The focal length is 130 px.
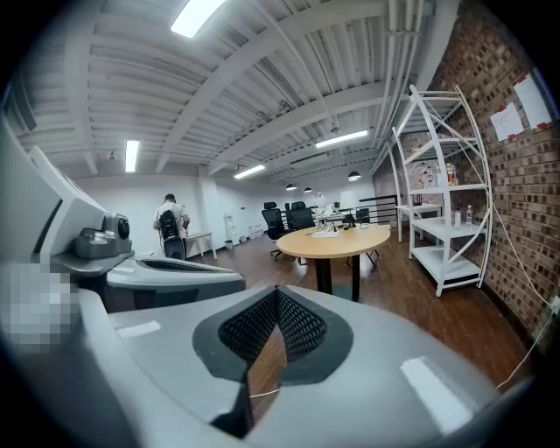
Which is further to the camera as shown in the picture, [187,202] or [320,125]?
[187,202]

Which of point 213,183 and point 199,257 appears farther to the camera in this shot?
point 213,183

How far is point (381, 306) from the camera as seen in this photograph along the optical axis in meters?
0.939

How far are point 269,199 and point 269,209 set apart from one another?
334.9 centimetres

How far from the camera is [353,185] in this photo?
507.9 cm

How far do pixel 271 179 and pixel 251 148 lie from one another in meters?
3.368

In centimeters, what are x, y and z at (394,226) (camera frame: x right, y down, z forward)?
(298.8, 12.9, 280.2)

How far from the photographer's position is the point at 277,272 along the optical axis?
2.205 m

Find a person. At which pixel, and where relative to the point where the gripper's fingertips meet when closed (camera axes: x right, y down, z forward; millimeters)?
(171,230), offset (-1592, 85, 1513)

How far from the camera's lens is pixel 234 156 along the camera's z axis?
10.333ft

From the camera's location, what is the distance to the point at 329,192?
17.724 ft

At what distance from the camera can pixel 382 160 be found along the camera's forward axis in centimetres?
402.4

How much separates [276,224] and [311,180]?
3.526m

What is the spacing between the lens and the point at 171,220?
1.632 metres

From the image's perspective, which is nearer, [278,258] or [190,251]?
[278,258]

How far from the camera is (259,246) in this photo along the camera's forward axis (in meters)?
4.139

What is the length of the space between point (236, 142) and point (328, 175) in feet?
12.989

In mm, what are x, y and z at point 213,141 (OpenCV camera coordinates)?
(-1617, -1946, 2719)
